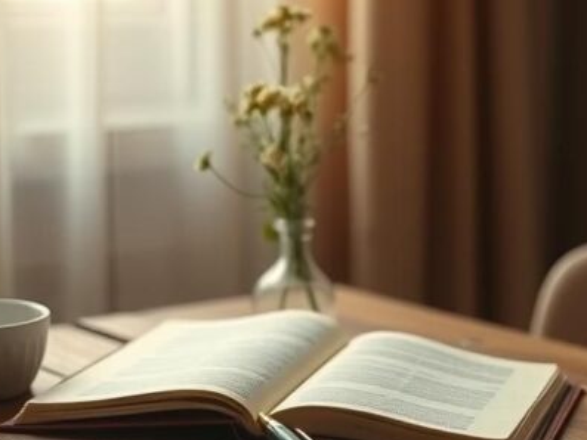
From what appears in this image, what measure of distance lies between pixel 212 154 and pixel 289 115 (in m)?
0.86

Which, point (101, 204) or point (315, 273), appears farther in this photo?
point (101, 204)

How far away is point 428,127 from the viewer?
2540 mm

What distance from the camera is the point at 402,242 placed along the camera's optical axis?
2.49m

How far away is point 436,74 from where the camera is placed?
2.58 m

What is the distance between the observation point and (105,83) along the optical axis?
2280 millimetres

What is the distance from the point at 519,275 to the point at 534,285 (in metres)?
0.07

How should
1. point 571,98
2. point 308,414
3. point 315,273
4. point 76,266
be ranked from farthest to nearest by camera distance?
1. point 571,98
2. point 76,266
3. point 315,273
4. point 308,414

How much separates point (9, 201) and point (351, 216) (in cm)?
64

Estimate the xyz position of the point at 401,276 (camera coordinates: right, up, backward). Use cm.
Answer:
(19, -10, -250)

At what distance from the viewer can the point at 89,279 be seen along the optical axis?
2.26 m

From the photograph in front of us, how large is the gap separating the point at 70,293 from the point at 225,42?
1.56ft

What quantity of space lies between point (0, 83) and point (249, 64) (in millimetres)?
453

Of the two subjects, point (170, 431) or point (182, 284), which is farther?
point (182, 284)

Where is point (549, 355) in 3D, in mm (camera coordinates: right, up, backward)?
(268, -142, -1514)

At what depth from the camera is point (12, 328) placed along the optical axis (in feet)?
4.16

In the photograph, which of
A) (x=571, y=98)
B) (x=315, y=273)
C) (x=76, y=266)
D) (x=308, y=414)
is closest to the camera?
(x=308, y=414)

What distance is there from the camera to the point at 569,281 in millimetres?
1769

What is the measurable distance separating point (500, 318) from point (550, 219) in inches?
10.9

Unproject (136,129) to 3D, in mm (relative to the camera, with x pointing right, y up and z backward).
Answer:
(-249, 144, -2310)

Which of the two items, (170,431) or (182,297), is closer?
(170,431)

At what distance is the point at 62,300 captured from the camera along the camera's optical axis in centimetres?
225

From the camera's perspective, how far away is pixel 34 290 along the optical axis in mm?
2239
